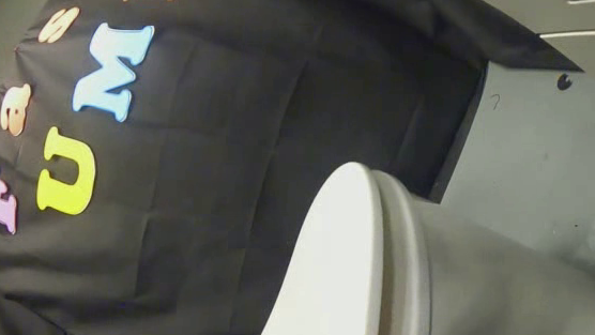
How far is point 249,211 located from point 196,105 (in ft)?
1.36

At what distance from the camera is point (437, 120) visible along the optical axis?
3.394 feet

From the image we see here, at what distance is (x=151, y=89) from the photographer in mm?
1057

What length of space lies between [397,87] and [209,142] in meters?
0.60

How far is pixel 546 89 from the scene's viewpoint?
0.65 metres

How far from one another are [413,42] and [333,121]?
1.257 ft

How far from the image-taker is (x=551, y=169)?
557mm

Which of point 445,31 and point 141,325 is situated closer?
point 445,31

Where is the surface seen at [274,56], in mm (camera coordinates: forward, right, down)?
(1027, -94, -384)

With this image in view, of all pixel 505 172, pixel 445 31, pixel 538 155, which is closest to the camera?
pixel 538 155

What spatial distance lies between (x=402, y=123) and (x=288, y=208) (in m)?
0.46

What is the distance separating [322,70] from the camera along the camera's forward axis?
1.03 metres

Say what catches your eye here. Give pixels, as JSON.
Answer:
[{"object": "toilet", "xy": [523, 319]}]

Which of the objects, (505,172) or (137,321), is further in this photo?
(137,321)

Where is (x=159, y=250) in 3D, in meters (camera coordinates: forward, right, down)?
(1.109, -0.487, 0.283)

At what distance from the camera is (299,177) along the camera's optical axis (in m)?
1.07

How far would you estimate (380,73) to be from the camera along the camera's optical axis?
102.6 centimetres

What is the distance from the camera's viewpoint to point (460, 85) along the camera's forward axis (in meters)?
1.02
